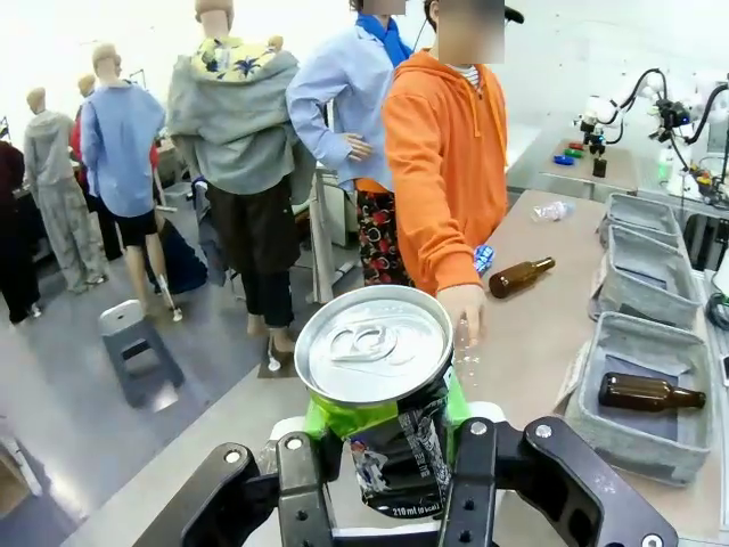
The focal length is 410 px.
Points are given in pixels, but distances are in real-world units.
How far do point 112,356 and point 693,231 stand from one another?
3.477 m

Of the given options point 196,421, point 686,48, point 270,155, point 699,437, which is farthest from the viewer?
point 686,48

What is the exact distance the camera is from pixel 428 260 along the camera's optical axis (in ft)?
2.383

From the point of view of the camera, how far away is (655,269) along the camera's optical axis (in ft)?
2.796

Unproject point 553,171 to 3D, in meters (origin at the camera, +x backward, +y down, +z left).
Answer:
(-2.150, -0.621, -1.074)

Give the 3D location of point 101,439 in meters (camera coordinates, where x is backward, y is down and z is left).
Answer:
(-1.592, 0.760, 1.257)

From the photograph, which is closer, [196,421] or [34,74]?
[196,421]

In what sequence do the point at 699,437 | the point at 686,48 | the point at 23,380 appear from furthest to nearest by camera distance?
the point at 686,48 → the point at 23,380 → the point at 699,437

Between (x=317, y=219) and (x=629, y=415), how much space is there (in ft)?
6.774

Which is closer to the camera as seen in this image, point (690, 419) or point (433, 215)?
point (690, 419)

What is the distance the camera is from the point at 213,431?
1.649 m

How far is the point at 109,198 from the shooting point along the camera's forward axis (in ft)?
6.540

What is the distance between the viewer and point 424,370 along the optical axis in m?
0.109

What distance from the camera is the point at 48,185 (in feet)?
7.844

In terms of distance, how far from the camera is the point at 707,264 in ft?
6.028

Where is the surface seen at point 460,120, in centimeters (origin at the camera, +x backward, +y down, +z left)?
(-98.4, -40.7, -24.3)

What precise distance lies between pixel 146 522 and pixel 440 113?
1.702 meters

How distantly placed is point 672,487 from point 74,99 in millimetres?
4752

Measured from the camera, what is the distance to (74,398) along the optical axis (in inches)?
71.85

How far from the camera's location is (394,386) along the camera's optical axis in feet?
0.349

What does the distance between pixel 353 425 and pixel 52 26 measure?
15.172 feet

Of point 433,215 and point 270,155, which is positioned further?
point 270,155

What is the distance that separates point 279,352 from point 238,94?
123.6cm
